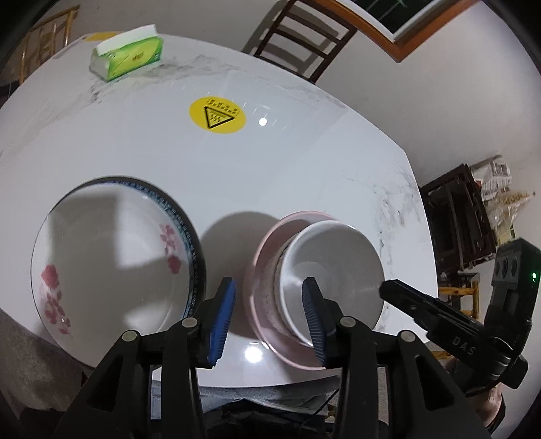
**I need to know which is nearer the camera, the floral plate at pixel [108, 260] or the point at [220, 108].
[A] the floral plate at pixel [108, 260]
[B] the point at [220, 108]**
A

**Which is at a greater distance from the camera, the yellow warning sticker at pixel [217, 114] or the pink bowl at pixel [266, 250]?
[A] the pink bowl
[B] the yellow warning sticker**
B

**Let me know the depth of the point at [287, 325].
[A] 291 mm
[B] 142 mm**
B

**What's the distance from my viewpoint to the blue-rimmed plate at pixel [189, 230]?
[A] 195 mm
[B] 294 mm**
A

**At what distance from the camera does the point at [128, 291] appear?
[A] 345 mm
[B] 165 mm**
B

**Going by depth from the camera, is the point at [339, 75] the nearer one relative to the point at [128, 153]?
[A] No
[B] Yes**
A

